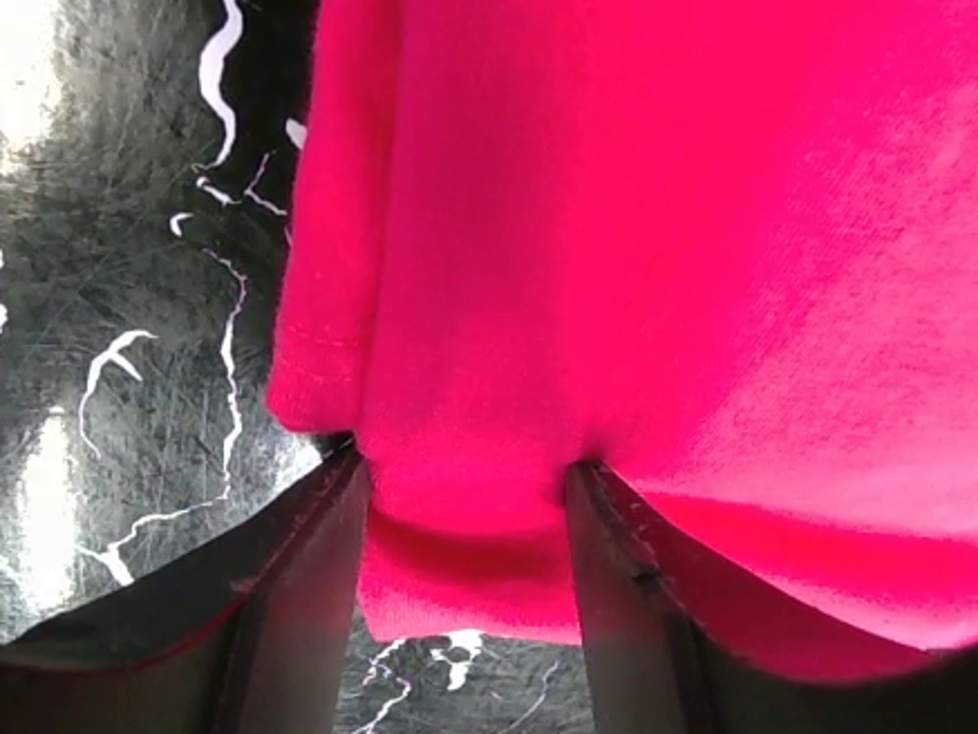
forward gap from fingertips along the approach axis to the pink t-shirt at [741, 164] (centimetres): 0.8
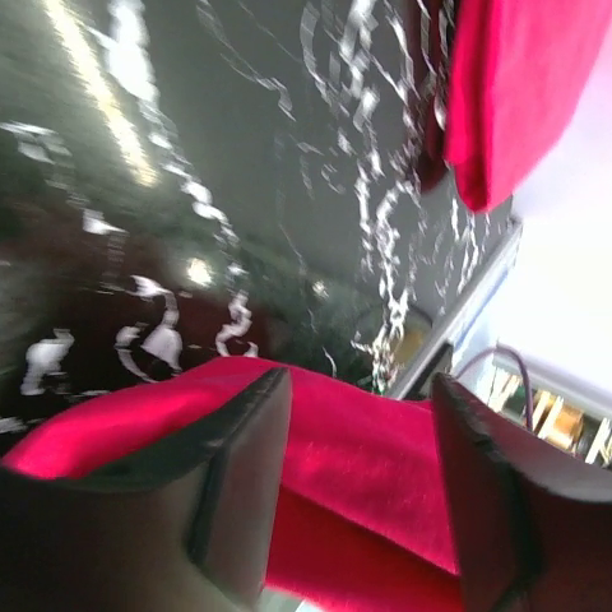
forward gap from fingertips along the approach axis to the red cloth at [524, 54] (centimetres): 24.3
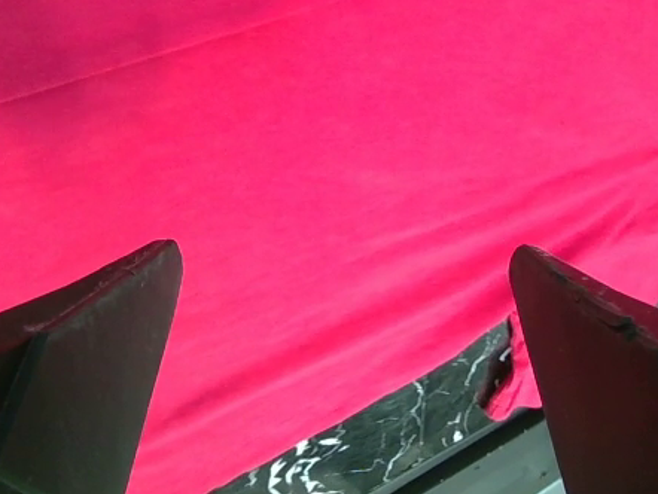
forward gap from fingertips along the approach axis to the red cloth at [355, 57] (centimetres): 9.6
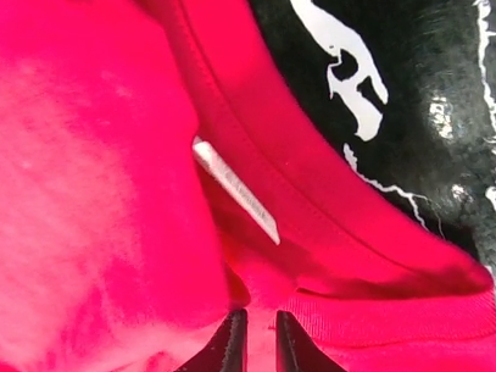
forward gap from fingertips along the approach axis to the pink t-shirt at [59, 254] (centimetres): 2.9
